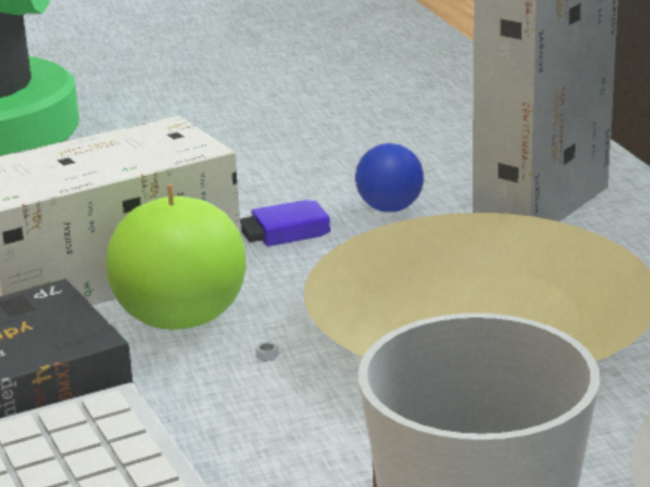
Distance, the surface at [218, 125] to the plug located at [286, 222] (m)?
0.190 meters.

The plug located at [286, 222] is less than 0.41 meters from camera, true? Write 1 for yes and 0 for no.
0

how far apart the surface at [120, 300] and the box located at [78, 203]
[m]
0.054 meters.

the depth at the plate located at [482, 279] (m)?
0.724 meters.

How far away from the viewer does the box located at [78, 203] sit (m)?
0.697 meters.

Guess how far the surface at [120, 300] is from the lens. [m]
0.681 meters.

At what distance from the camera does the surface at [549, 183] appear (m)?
0.768 meters.

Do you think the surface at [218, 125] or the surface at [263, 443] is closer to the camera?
The surface at [263, 443].

